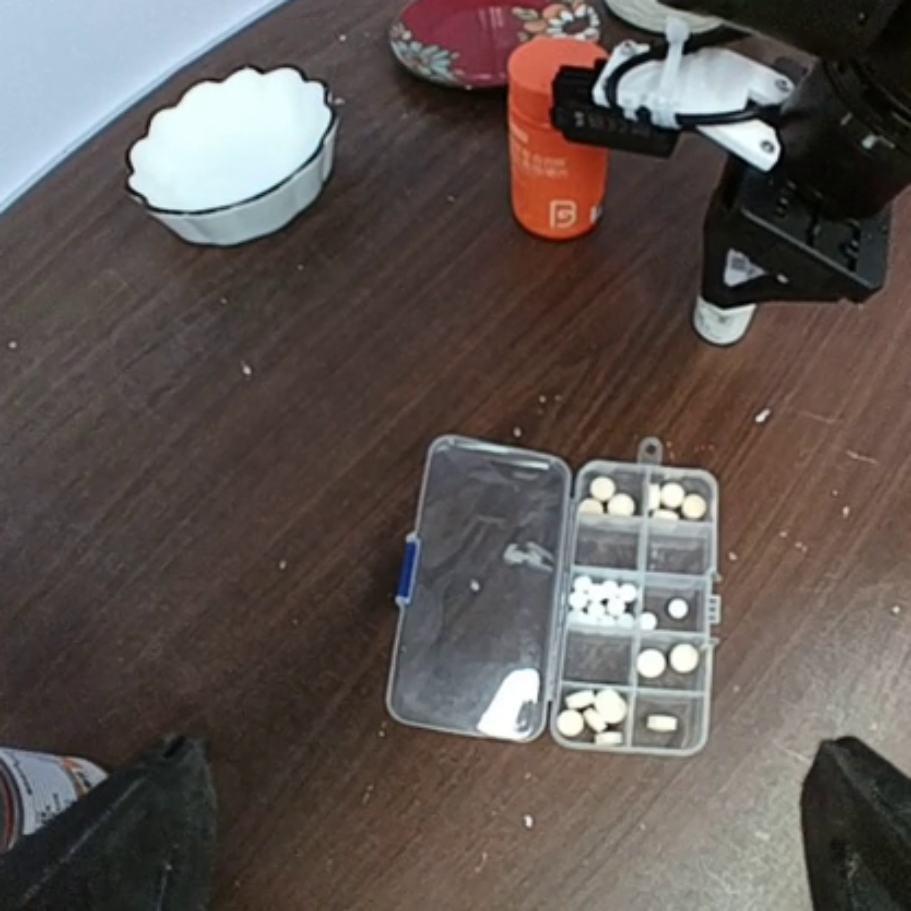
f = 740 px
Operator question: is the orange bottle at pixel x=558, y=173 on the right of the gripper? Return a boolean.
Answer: True
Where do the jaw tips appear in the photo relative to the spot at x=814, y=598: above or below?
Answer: Below.
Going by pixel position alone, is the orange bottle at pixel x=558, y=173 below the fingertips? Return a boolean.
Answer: False.
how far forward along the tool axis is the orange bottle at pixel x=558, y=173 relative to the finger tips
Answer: 323 mm.
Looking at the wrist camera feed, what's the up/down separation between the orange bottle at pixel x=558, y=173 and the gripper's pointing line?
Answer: Up: 47 mm.
